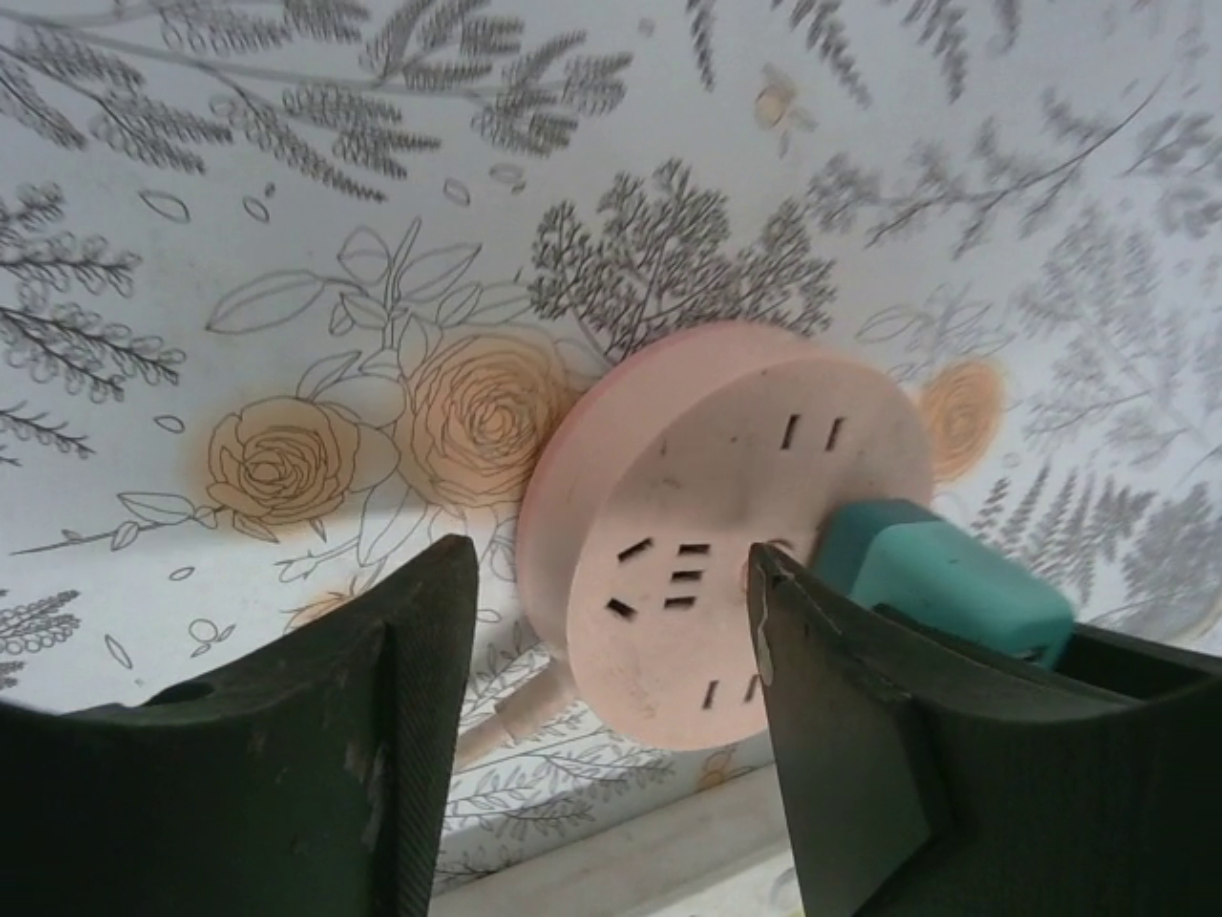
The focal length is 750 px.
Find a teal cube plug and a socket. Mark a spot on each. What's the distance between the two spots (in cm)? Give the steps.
Teal cube plug: at (888, 553), depth ~ 15.4 cm
Socket: at (718, 444), depth ~ 14.8 cm
Offset across the image ~ 4.2 cm
Depth offset = 15.4 - 14.8 = 0.6 cm
Straight-line distance = sqrt(offset across the image**2 + depth offset**2) = sqrt(4.2**2 + 0.6**2) = 4.2 cm
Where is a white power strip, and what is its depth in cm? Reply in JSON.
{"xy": [711, 854], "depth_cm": 21.1}
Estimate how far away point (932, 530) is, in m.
0.16
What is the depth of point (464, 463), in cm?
15.9
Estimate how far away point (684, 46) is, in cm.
14.8
